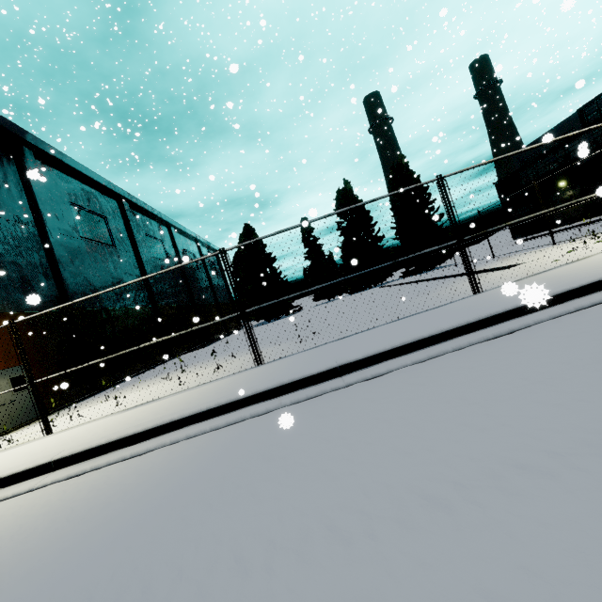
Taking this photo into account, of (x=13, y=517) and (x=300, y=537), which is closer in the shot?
(x=300, y=537)

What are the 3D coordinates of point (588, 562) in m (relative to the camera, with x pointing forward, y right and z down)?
(1.30, 1.24, 1.13)

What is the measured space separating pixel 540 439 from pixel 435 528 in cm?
107

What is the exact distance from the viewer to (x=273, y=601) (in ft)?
5.22

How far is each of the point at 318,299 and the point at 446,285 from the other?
26082 millimetres

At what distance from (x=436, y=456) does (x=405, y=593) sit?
107 centimetres

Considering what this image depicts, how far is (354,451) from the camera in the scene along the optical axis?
9.03 ft

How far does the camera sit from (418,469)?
7.35 feet

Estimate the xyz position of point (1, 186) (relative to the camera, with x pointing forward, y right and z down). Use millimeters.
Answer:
(15891, -15816, -6033)

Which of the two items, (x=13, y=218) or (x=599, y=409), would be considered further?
(x=13, y=218)

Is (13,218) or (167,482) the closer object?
(167,482)

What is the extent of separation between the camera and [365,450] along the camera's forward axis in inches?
107

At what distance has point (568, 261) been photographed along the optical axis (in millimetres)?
7582

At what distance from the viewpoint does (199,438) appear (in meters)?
4.42

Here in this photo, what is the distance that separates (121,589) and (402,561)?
6.19ft

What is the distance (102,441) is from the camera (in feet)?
16.4

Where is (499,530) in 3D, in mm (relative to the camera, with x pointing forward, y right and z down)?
(1575, 1041, 1199)

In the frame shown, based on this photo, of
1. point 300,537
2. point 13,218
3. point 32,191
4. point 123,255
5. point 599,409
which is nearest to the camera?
point 300,537

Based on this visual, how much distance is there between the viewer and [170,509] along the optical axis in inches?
111

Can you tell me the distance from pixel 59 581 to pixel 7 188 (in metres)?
21.4

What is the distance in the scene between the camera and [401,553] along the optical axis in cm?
162

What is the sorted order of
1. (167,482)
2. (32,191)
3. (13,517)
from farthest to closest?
(32,191) > (13,517) > (167,482)

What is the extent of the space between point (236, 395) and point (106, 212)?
26691mm
